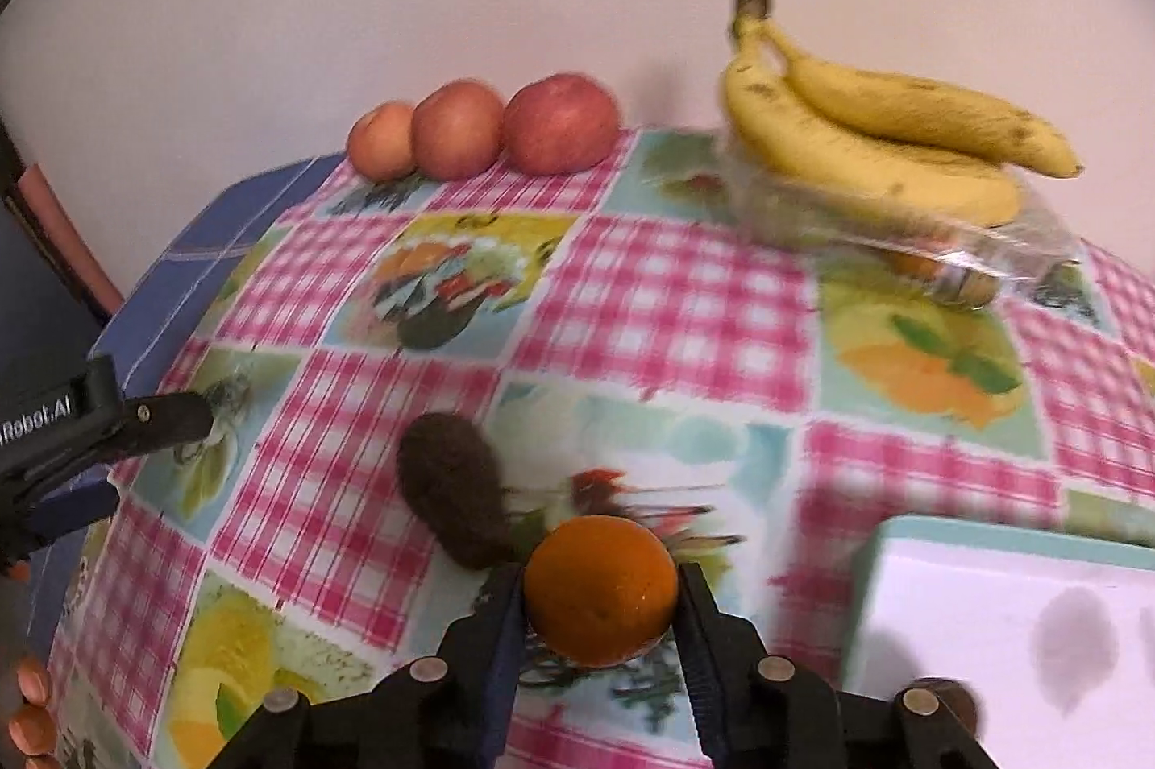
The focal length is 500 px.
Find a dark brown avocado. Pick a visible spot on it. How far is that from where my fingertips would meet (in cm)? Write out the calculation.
Where the fingertips would meet: pixel (598, 586), depth: about 12.9 cm
Dark brown avocado: pixel (457, 494), depth: about 15.6 cm
Forward = object depth - fingertip depth = 15.6 - 12.9 = 2.7 cm
Right of the fingertips: about -4.6 cm
Down from the fingertips: about -2.2 cm
Total distance = sqrt(forward^2 + right^2 + down^2) = sqrt(2.7^2 + (-4.6)^2 + (-2.2)^2) = 5.8 cm
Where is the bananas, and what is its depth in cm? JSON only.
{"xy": [880, 119], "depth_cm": 17.1}
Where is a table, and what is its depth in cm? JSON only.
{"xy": [662, 316], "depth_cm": 20.8}
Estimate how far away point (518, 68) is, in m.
0.306
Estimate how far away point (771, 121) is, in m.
0.166
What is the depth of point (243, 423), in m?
0.223
